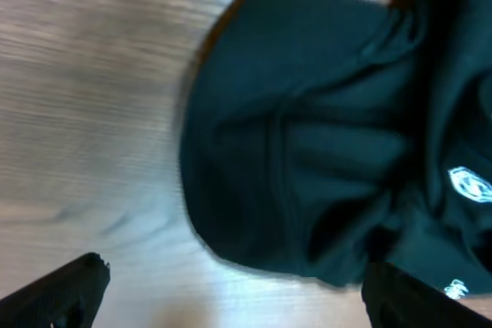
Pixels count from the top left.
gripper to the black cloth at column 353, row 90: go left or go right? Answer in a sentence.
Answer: The lateral correction needed for the black cloth at column 353, row 90 is to the right.
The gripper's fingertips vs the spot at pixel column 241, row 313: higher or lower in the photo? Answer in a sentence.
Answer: In the photo, the gripper's fingertips appear higher than the spot at pixel column 241, row 313.
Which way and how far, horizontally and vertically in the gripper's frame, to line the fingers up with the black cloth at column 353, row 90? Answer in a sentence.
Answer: The in-plane displacement from the gripper axis to the black cloth at column 353, row 90 amounts to 6.2 cm to the right and 3.9 cm up.
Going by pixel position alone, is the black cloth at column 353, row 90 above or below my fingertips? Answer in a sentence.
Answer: In the camera image, the black cloth at column 353, row 90 is above the fingertips.
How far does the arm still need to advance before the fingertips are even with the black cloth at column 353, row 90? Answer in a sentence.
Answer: Along where the gripper points, the separation between its tips and the black cloth at column 353, row 90 is 8.4 cm.
